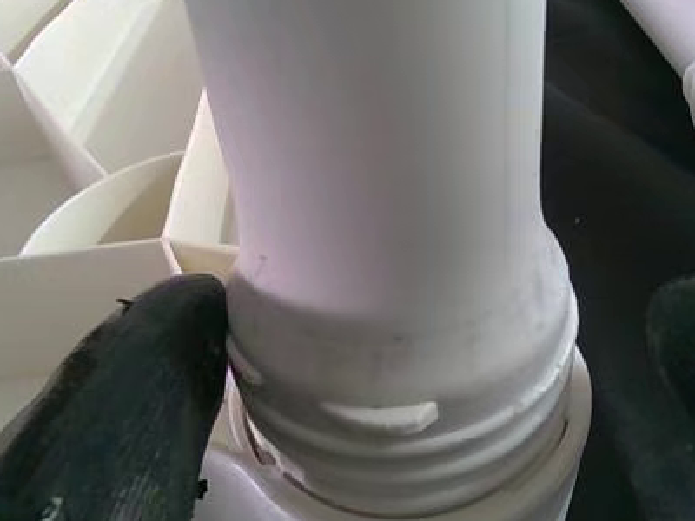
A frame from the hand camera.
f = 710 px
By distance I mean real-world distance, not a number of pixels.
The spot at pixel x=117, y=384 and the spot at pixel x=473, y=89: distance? about 4.5 centimetres
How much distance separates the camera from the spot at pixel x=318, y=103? about 6.2 centimetres
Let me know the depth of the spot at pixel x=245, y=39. about 6.1 centimetres
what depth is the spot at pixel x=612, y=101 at about 23.5 centimetres
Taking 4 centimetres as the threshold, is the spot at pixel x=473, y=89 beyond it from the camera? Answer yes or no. yes
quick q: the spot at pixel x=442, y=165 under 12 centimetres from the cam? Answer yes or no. yes
